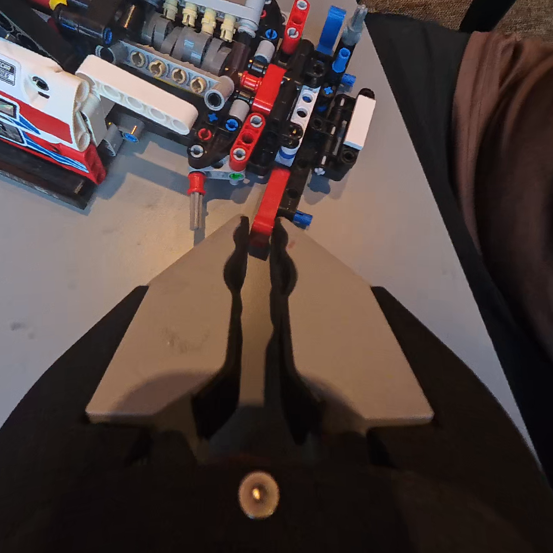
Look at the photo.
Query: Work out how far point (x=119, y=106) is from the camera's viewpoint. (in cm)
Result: about 13.5 centimeters
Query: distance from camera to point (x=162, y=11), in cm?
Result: about 12.9 centimeters
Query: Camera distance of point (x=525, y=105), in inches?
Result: about 9.7 inches
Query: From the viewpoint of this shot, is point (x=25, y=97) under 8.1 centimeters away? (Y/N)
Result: N
